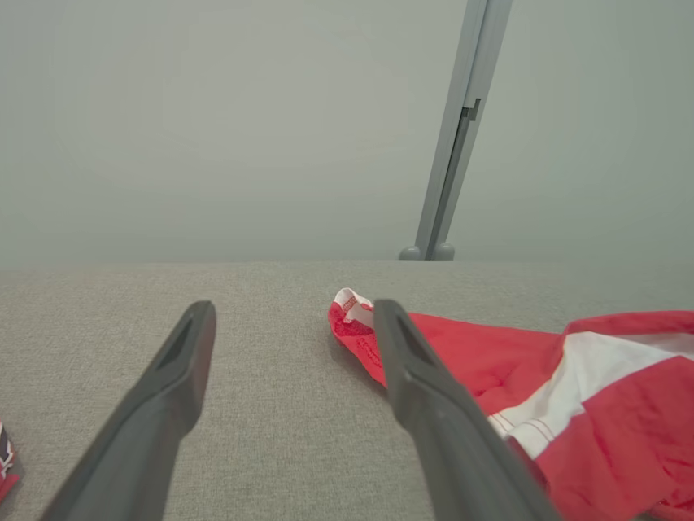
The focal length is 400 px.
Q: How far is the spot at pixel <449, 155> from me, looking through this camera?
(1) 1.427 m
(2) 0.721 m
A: (2) 0.721 m
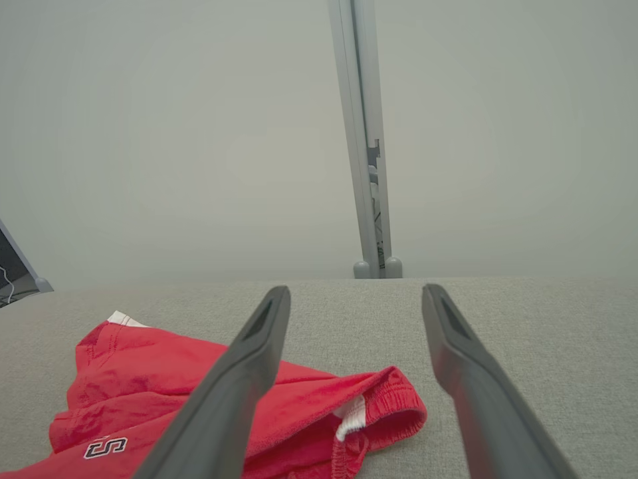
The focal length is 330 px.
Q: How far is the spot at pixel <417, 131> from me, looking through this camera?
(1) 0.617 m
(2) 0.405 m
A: (1) 0.617 m
